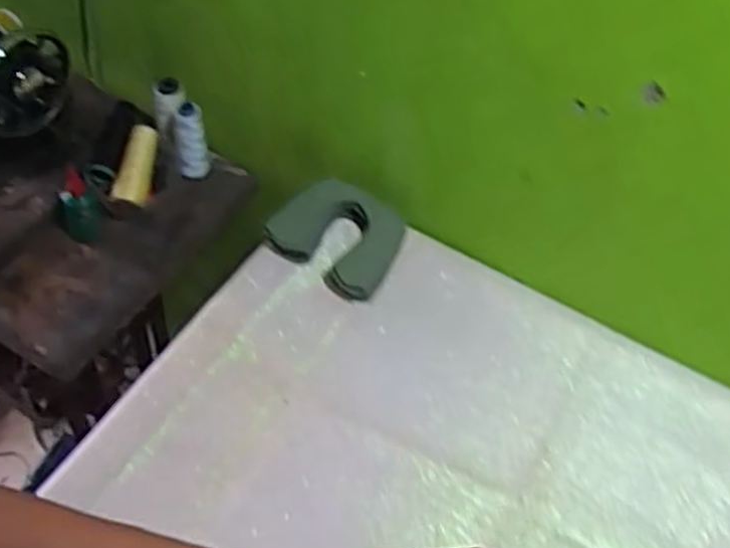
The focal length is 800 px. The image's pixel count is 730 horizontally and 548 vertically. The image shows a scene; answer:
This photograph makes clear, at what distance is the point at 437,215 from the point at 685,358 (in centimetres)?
35.1

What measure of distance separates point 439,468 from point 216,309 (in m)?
0.32

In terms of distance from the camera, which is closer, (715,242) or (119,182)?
(715,242)

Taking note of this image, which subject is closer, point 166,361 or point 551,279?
point 166,361

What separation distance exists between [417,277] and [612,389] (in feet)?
0.87

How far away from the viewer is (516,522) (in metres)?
0.85

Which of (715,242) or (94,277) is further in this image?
(94,277)

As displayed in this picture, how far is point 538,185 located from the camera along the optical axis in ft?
3.08

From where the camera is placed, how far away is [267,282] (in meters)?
0.99

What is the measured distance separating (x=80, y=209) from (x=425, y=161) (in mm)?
439

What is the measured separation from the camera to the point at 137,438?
2.799ft

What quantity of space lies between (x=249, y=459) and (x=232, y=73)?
0.52 metres

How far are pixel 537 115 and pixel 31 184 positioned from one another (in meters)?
0.64

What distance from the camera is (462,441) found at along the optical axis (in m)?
0.90

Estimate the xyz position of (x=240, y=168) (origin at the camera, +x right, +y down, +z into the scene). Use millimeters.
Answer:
(-177, -150, 1131)

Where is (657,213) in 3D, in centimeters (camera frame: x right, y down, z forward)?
(32.0, -6.6, 88.9)

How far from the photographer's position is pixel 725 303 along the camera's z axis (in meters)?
0.92

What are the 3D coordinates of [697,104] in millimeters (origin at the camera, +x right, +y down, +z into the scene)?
(322, -165, 783)

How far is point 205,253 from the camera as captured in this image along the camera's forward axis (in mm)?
1135

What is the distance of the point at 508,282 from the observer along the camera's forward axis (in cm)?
103.5

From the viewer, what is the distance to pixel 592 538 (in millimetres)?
854
